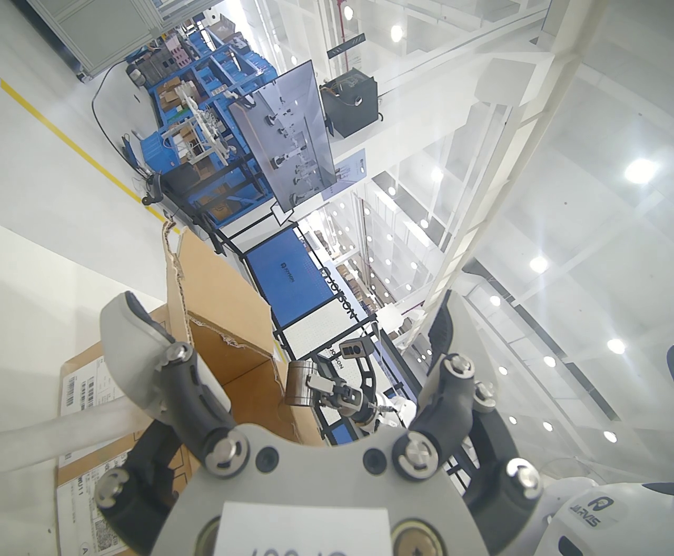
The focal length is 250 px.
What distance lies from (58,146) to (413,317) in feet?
23.449

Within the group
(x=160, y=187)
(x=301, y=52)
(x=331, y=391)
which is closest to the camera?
(x=331, y=391)

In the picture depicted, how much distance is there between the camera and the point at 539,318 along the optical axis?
5363 mm

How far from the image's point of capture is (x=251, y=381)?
529mm

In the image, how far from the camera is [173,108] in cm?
421.8

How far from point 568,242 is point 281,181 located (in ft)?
16.520

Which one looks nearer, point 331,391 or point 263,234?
point 331,391

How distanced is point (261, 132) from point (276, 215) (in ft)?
4.334

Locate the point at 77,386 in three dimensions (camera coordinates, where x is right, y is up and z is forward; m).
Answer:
(-0.296, -0.125, 0.283)

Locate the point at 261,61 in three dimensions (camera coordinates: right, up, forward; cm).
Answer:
(-107.0, 390.6, 424.6)

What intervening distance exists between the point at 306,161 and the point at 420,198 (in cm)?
384.6

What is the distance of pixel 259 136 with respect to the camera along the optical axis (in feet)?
7.769

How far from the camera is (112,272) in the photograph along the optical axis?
1.326m

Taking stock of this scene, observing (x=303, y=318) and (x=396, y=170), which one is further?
(x=396, y=170)

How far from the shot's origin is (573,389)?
514.3 cm

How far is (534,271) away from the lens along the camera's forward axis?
4978mm

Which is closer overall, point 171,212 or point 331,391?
point 331,391

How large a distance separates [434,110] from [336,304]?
3.548 metres

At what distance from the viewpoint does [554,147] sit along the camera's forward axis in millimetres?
3784

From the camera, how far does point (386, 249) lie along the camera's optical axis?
6977 mm

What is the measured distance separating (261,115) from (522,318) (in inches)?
265.69

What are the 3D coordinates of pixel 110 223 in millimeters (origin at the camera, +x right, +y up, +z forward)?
(-1335, 376, 1527)

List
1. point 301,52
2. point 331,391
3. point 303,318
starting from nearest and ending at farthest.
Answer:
1. point 331,391
2. point 303,318
3. point 301,52
